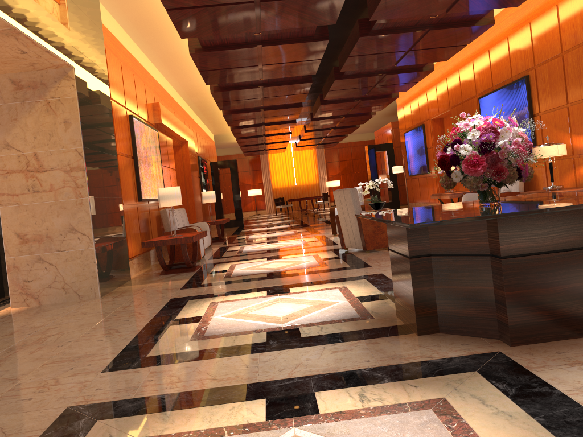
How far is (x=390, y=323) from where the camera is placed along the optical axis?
3.49 metres

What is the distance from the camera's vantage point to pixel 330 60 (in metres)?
12.4

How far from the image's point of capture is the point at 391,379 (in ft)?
8.16

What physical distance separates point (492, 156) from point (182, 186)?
11.4 m

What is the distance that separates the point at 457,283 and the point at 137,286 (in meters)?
4.66

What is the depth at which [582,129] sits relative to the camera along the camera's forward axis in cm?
752

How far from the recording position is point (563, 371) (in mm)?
2352

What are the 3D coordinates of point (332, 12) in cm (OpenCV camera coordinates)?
(53, -244, 661)

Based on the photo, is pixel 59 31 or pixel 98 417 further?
pixel 59 31

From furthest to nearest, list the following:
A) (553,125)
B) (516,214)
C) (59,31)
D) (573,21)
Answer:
(553,125)
(573,21)
(59,31)
(516,214)

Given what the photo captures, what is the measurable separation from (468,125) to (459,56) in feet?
30.7

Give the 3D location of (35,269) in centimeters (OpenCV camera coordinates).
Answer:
(-300, 83, 591)

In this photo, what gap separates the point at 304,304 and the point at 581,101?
5.74 m

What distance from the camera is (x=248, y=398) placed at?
2451 millimetres

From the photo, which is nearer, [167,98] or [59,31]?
[59,31]

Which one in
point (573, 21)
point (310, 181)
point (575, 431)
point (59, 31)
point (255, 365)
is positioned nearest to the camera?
point (575, 431)

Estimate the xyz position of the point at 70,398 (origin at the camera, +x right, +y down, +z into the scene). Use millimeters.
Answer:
(-1193, 1081, 2721)

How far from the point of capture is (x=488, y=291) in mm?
2922

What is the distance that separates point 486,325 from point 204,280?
13.6 ft

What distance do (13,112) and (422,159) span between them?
11597 mm

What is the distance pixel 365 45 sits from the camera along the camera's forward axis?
835 centimetres

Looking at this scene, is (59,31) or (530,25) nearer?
(59,31)

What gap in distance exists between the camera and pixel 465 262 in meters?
3.00
